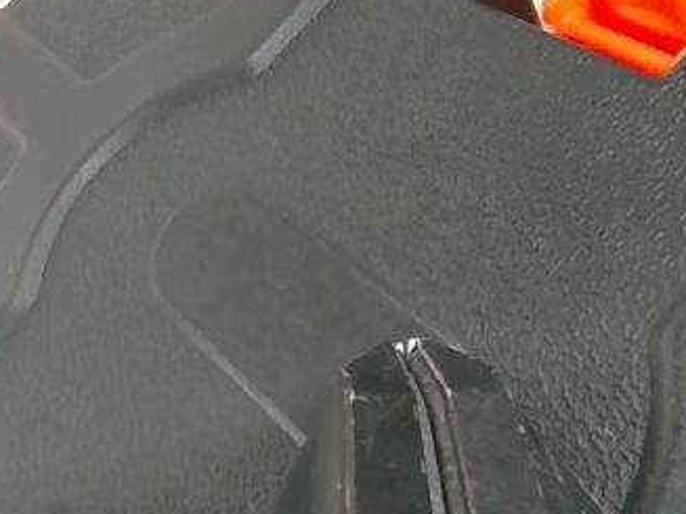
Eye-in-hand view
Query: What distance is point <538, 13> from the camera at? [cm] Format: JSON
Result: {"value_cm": 14.2}
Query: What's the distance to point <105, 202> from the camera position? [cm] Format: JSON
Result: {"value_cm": 14.9}
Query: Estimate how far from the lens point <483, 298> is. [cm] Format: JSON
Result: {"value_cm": 11.2}
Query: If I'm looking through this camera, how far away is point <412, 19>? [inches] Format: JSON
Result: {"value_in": 5.7}
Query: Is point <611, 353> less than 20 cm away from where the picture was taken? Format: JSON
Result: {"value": true}
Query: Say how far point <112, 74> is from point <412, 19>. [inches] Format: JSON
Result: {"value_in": 2.4}
